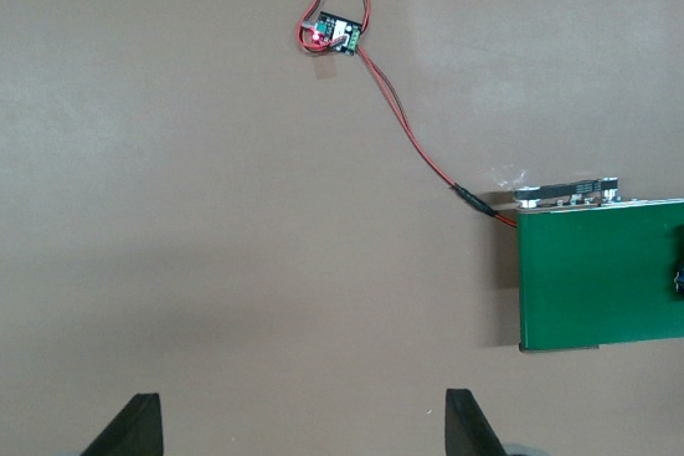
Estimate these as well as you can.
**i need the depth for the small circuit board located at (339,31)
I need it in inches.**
approximately 20.7 inches

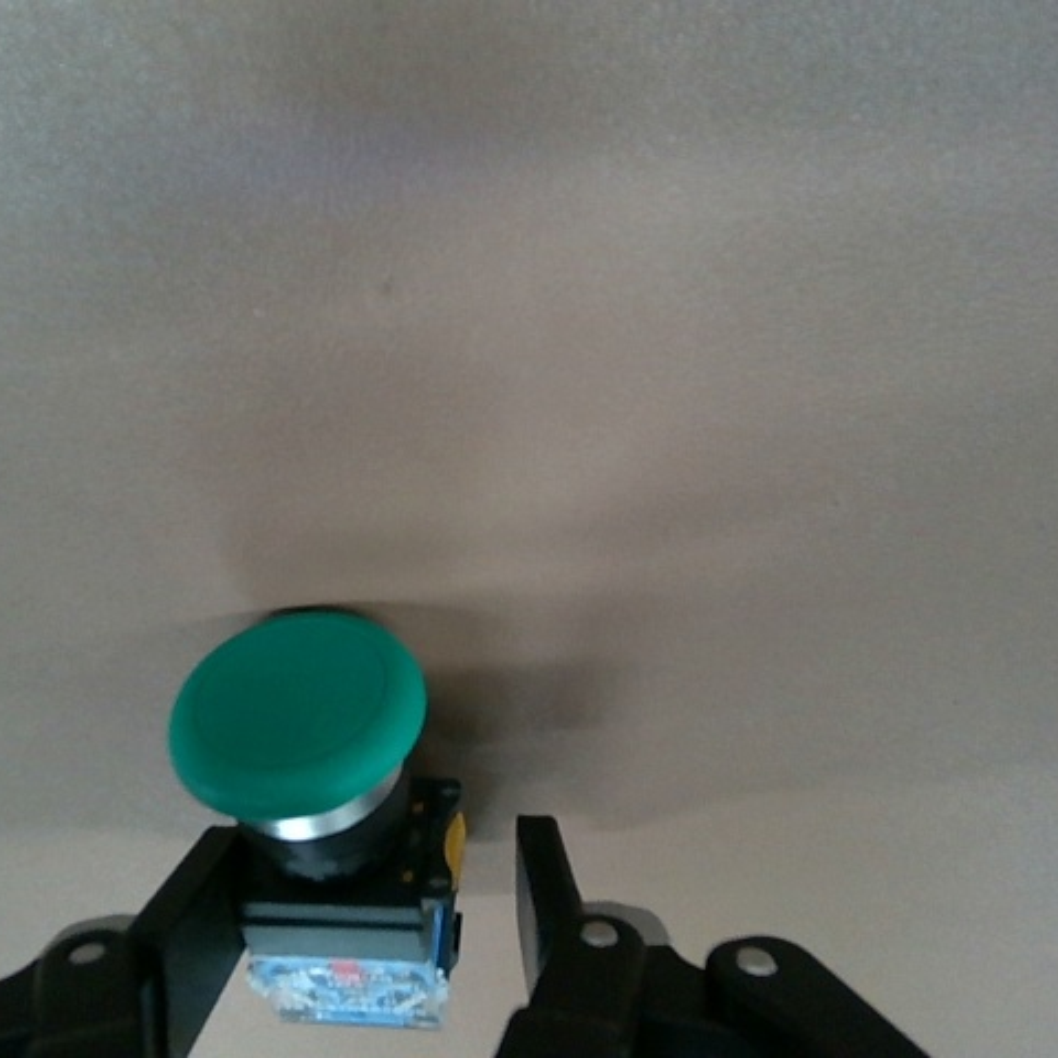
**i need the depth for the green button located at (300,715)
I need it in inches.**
approximately 4.8 inches

